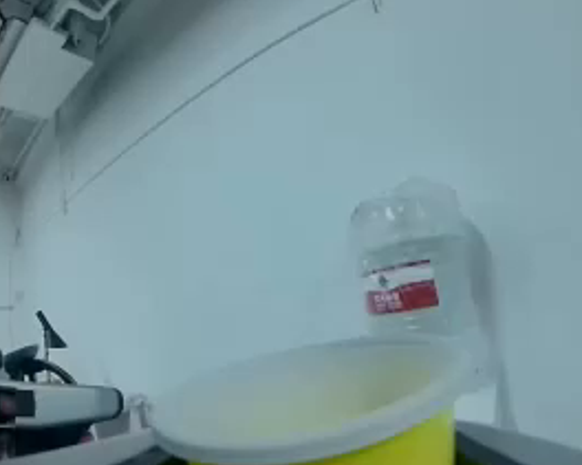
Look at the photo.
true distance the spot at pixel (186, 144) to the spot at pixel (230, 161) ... 1.0 ft
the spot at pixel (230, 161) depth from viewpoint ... 4.2 ft
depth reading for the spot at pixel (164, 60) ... 5.3 ft
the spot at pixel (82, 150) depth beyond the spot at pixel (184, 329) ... 2.4 ft
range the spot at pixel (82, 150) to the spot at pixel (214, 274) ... 5.2 ft
